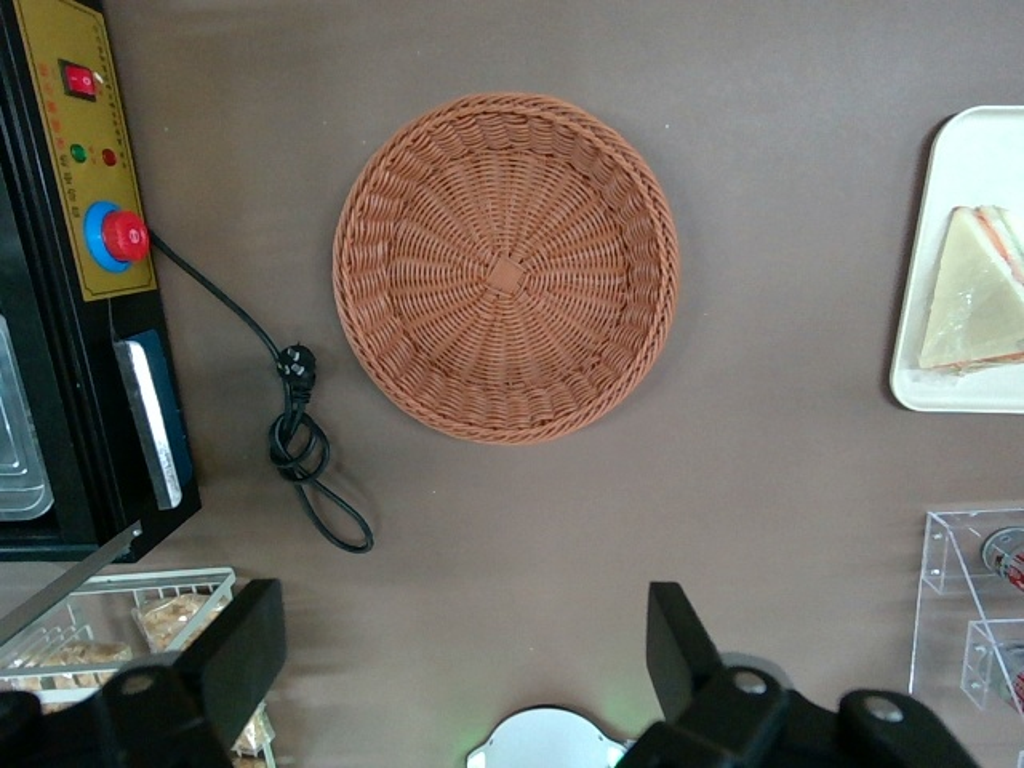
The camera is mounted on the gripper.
Someone wants to drag the sandwich to the basket at 506,248. Do they drag it right or left in the picture? Format: JSON Answer: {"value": "left"}
Please say whether the basket at 506,248 appears left or right of the tray at 976,168 in the photo. Format: JSON Answer: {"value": "left"}
Does the basket at 506,248 have a width larger than 20 inches? Format: JSON Answer: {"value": false}
